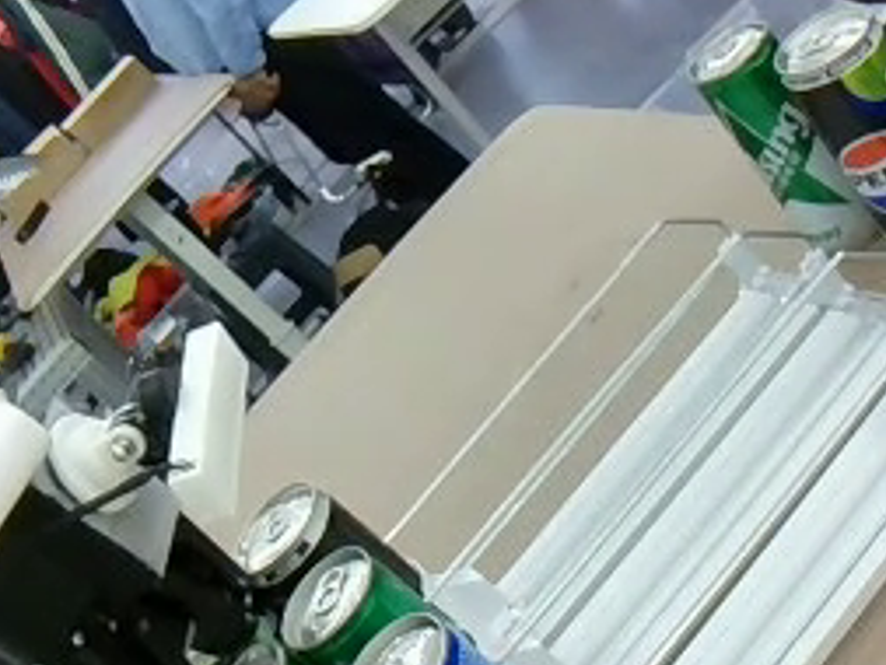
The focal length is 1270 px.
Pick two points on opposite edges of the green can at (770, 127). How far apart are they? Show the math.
Real size ≈ 13.5 cm
Opposite edges: (718, 31), (836, 246)
Size in the image = √((836 − 718)² + (246 − 31)²) = 245 px
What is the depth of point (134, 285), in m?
3.387
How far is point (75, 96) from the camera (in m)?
3.460
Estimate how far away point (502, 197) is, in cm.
104.2
